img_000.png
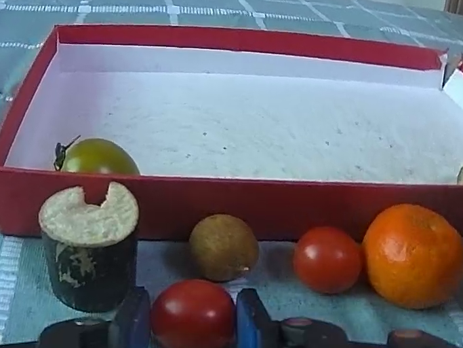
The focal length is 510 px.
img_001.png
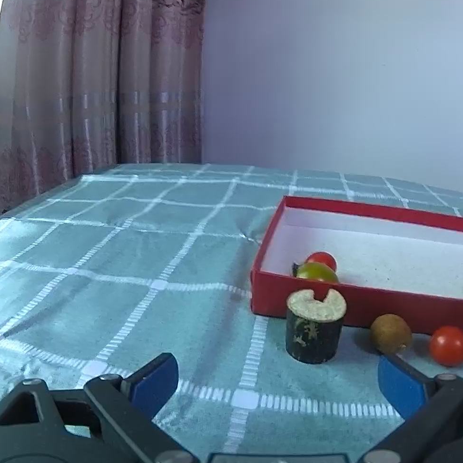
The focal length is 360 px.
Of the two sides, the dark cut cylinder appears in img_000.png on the left.
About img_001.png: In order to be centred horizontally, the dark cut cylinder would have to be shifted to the left.
